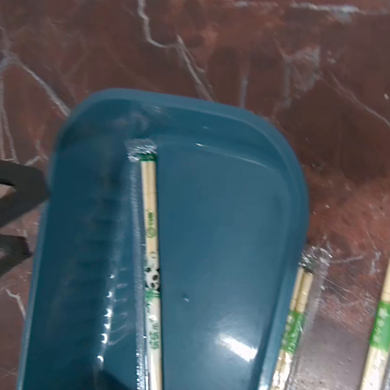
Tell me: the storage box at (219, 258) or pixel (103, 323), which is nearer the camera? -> the storage box at (219, 258)
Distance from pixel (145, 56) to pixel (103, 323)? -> 20.7 cm
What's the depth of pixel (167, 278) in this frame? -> 25.1 cm
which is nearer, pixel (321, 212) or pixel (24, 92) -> pixel (321, 212)
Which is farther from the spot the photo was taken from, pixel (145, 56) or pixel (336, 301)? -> pixel (145, 56)
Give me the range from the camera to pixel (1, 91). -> 34.6 cm
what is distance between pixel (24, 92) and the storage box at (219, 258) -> 24.2 cm
